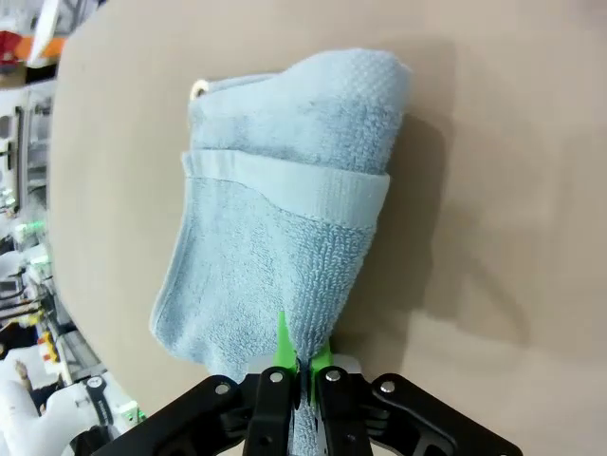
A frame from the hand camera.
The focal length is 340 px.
Query: In this picture, how far from the camera is point (140,374)? (in cm) Roughly is fine. Say it as you would aloud.
Result: thirty-nine centimetres
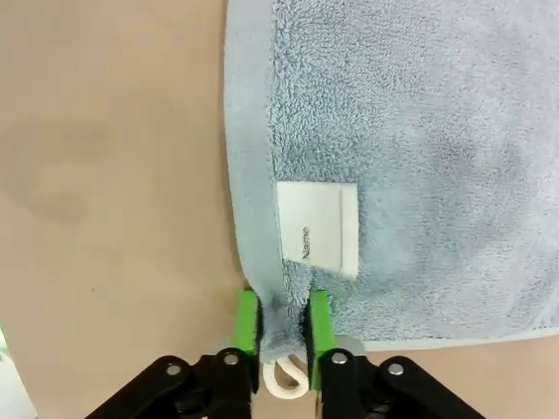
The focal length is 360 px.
Query: In this picture, how far from the camera is point (213,37)? (in cm) Roughly is fine. Say it as you would aloud.
Result: twelve centimetres
